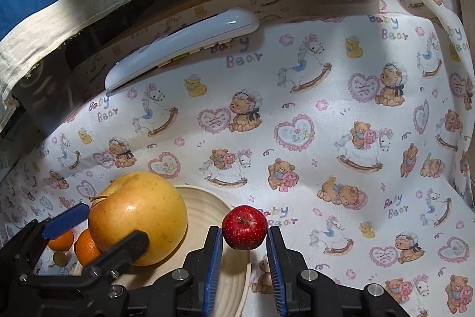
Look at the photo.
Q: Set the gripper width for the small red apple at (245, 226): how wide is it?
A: 2.5 cm
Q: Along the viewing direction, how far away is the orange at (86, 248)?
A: 16.1 cm
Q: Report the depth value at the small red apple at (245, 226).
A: 11.3 cm
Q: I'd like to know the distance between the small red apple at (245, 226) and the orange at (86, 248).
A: 16.4 cm
